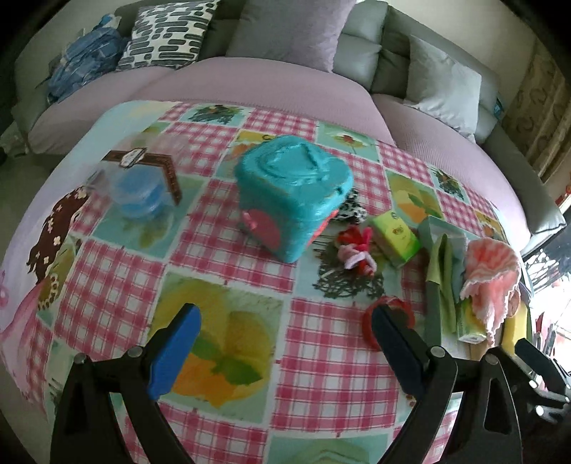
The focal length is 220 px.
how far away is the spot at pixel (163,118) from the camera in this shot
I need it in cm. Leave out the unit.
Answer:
30.9
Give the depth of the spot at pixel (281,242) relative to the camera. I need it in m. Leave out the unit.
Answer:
0.182
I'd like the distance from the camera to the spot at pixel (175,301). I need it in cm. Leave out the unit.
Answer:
17.5
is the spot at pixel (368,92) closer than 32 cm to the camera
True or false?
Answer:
false
